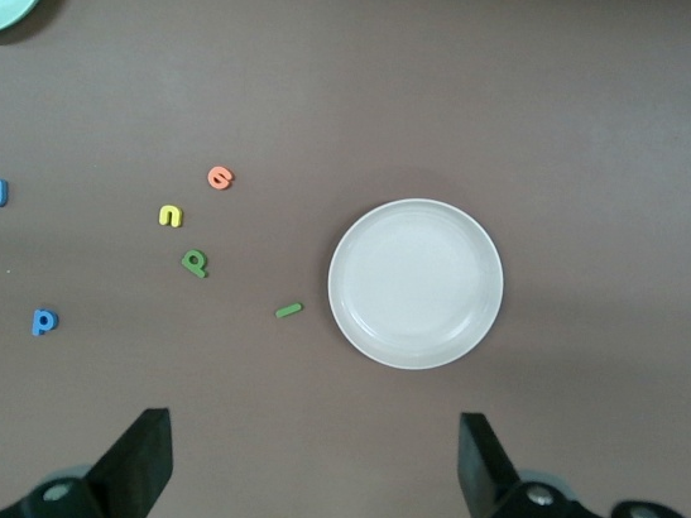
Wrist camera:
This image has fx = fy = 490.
Input: What's the distance to the surface at [620, 125] from the camera position, in centimetres?
Output: Around 53.8 centimeters.
Input: What's the range from the camera to the surface at [651, 37], in centimetres?
Output: Around 52.1 centimeters.
Input: What is the depth value of the surface at [661, 14], in centimetres?
Output: Around 51.7 centimeters.
Input: At what distance from the camera does the surface at [76, 162] appear, in centimetres?
Output: Around 57.5 centimeters.
Input: Give me the depth of the surface at [183, 94]. Report lengths in centimetres.
Output: Around 55.5 centimeters.
